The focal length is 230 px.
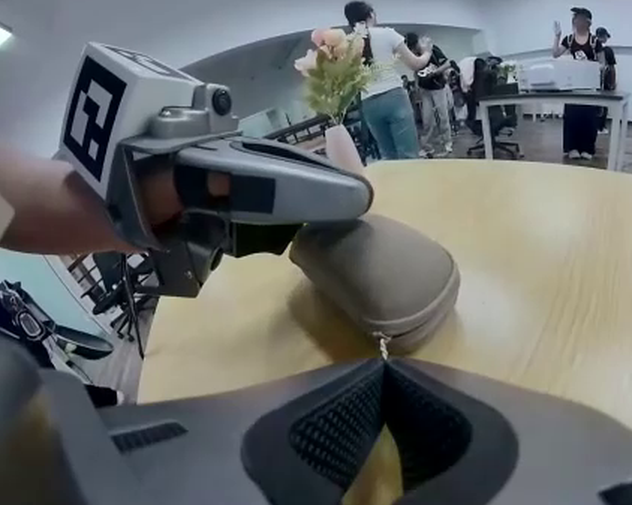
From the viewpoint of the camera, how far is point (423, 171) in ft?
1.306

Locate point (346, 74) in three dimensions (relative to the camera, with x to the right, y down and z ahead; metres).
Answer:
(0.037, -0.328, 0.355)

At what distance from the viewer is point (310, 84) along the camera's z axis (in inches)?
14.70

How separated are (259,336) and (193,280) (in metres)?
0.087

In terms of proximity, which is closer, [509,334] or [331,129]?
[509,334]

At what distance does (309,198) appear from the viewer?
123 millimetres

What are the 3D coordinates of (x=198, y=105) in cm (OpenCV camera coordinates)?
(-8.4, -9.5, 13.7)

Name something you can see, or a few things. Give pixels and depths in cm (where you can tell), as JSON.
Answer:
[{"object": "yellow bench", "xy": [574, 258], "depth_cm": 10.5}, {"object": "taupe glasses case", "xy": [372, 270]}]

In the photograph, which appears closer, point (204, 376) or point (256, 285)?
point (204, 376)

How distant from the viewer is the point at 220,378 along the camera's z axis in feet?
0.644

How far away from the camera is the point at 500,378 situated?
0.088 metres

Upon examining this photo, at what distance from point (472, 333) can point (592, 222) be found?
18.1cm

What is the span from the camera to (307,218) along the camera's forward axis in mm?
127

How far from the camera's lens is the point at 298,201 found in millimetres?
123

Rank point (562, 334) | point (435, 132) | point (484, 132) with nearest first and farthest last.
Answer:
point (562, 334)
point (484, 132)
point (435, 132)

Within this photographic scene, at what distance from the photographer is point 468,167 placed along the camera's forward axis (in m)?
0.331

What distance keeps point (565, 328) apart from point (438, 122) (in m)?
3.675

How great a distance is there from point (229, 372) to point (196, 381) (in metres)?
0.042
